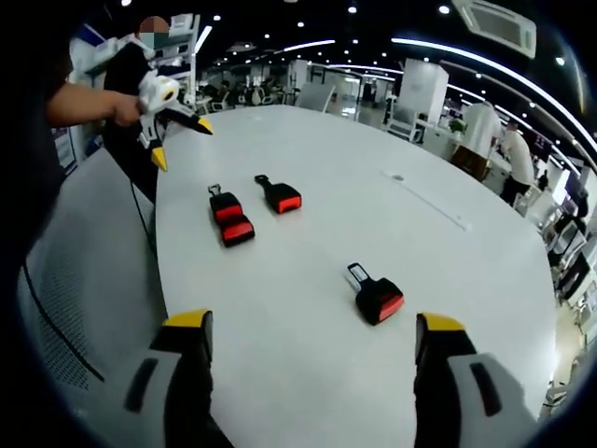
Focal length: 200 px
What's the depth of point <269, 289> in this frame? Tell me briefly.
Depth: 23.7 cm.

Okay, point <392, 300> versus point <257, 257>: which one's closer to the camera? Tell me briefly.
Point <392, 300> is nearer.

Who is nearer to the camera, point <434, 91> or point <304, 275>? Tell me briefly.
It's point <304, 275>.

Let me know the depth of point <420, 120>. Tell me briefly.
Around 237.6 cm.

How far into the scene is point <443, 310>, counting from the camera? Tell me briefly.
21.7 cm.

